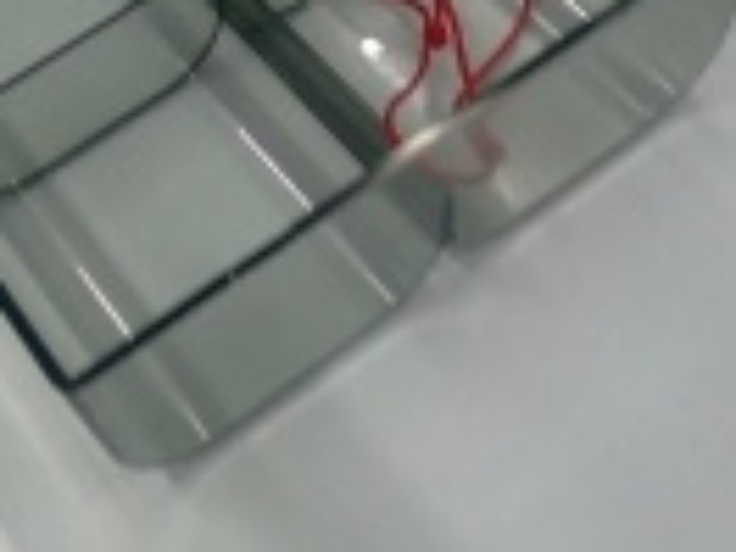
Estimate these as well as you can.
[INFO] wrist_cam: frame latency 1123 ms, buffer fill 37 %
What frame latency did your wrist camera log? 1123 ms
Estimate the camera's range to the spot at <694, 186>. Use a full sentence. The distance between the lens and the spot at <694, 186> is 20.3cm.
How far from the camera would you say the spot at <582, 331> is? Use a full sentence. The camera's distance to the spot at <582, 331> comes out to 19.2cm.
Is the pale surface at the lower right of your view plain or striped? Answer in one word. Plain
What's the camera depth reading for the box at pixel <181, 13>? Use a full sentence. The distance between the lens and the box at pixel <181, 13> is 20.7cm.
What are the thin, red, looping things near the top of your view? Red wires
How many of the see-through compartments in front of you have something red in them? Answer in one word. One
